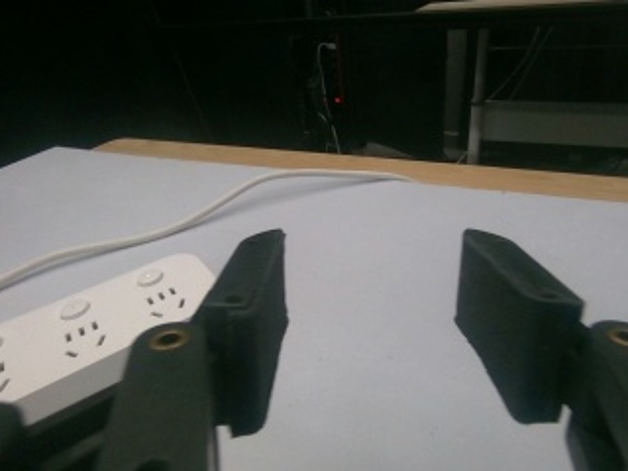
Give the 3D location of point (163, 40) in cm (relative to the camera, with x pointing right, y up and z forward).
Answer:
(-47.1, 61.4, 135.0)

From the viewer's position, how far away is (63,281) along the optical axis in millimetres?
324

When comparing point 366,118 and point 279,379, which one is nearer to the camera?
point 279,379

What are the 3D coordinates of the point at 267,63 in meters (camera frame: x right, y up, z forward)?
(-0.163, 0.612, 1.524)

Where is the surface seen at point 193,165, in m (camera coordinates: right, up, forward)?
(-0.141, 0.082, 0.505)

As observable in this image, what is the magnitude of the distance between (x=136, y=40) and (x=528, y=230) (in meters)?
1.287

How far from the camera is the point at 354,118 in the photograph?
84.12 inches

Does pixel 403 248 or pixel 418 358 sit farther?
pixel 403 248

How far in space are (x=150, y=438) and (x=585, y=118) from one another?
67.80 inches

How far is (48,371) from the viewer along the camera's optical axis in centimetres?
20.4

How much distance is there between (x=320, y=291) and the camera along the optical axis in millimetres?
282

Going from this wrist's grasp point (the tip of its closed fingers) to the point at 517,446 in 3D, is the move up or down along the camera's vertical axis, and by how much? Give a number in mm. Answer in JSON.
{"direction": "down", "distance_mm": 83}

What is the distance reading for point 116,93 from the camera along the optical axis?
1.174 metres

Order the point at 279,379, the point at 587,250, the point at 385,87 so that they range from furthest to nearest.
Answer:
the point at 385,87
the point at 587,250
the point at 279,379

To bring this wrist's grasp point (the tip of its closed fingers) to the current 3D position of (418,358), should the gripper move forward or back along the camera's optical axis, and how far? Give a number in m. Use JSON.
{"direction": "forward", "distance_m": 0.113}

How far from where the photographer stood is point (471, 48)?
1651mm

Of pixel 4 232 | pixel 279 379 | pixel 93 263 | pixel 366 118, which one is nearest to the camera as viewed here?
pixel 279 379

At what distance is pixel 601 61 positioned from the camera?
5.216ft

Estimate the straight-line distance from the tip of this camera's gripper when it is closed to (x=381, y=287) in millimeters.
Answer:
172

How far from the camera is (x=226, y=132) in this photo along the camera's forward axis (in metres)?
1.582

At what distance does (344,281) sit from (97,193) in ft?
1.050

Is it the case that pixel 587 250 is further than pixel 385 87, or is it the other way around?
pixel 385 87

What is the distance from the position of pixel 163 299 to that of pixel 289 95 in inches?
58.51

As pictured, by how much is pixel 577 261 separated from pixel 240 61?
4.668 feet

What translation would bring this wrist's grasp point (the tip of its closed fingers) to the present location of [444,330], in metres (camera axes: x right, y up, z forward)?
(0.062, -0.047, 0.127)

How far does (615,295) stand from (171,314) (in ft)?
0.843

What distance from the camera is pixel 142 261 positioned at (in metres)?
0.336
